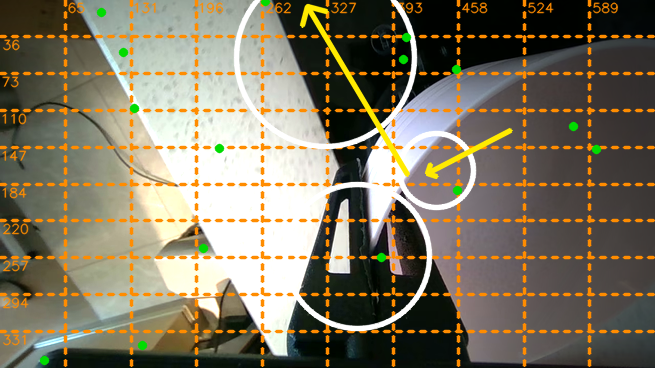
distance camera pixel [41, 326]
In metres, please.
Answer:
approx. 1.463 metres
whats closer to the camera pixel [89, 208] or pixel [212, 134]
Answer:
pixel [212, 134]
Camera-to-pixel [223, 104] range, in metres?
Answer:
approx. 0.192 metres
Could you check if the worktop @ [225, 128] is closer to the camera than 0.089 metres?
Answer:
no
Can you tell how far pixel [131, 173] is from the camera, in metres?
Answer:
approx. 1.201 metres
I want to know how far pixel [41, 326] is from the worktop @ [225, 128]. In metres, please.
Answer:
approx. 1.872 metres
